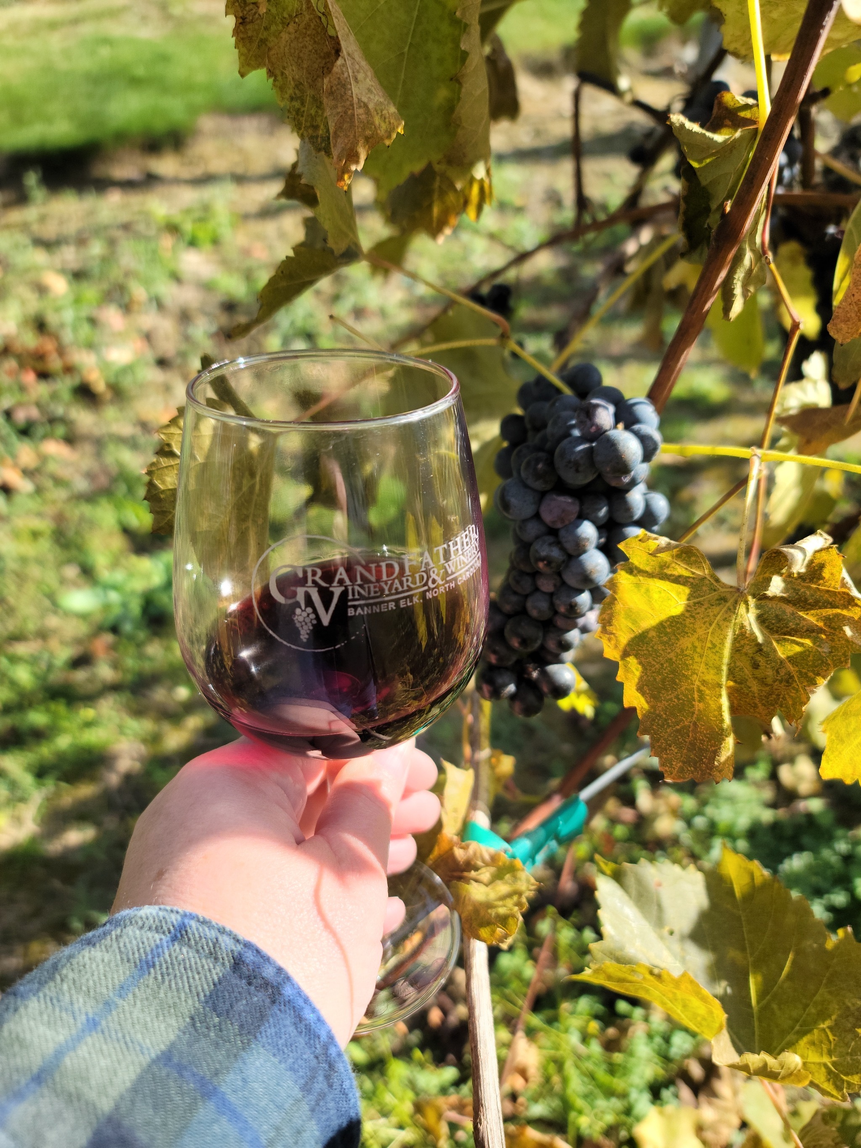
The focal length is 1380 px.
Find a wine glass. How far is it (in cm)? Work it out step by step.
Pixel: (334, 575)
Edge pixels: (297, 355), (408, 1011)
Span in the image = √((408 − 297)² + (1011 − 355)²) = 665 px
Real span ≈ 19.0 cm
Depth = focal length × real span ÷ span in the image = 1380 × 19.0 ÷ 665 = 39.4 cm
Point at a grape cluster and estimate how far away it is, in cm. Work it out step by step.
Pixel: (565, 525)
Edge pixels: (520, 714), (599, 373)
Span in the image = √((599 − 520)² + (714 − 373)²) = 350 px
Real span ≈ 11.0 cm
Depth = focal length × real span ÷ span in the image = 1380 × 11.0 ÷ 350 = 43.4 cm
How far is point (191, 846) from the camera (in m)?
0.376
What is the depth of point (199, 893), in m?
0.365
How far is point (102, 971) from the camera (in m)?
0.351
